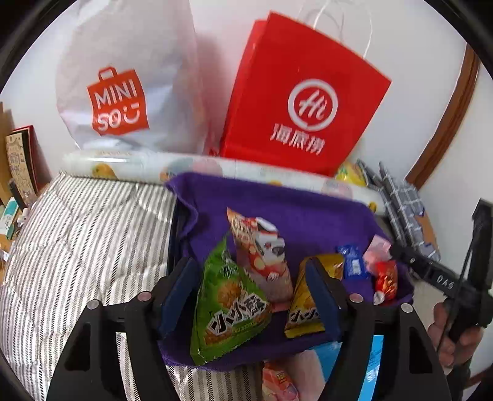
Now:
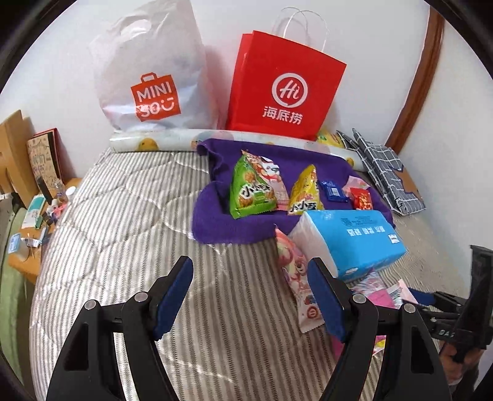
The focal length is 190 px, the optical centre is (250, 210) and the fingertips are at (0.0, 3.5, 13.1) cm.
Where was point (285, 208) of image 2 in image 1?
[286, 308]
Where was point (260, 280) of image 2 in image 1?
out of view
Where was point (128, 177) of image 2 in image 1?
[73, 223]
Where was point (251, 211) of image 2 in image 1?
[227, 347]
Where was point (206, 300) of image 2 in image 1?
out of view
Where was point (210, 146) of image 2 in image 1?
[183, 187]
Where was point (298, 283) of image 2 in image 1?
out of view
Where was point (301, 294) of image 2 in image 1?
out of view
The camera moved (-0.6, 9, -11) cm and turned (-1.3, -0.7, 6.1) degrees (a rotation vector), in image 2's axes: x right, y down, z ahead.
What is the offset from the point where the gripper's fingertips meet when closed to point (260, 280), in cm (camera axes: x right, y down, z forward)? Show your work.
In image 1: out of view, so can't triangulate
Estimated depth ≈ 19.6 cm
Right of the camera ≈ 1.1 cm
Down from the camera ≈ 7.7 cm
Offset = (right, down, depth) - fingertips = (1.1, 7.7, 19.6) - (0.0, 3.5, 13.1) = (1.1, 4.2, 6.5) cm
Between the fingers? no
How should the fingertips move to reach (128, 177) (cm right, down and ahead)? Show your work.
In image 1: (73, 223)
Lens distortion: too large to triangulate
Estimated depth ≈ 26.8 cm
Right of the camera ≈ -20.4 cm
Down from the camera ≈ -5.5 cm
Offset = (right, down, depth) - fingertips = (-20.4, -5.5, 26.8) - (0.0, 3.5, 13.1) = (-20.4, -9.0, 13.7) cm
Between the fingers? no
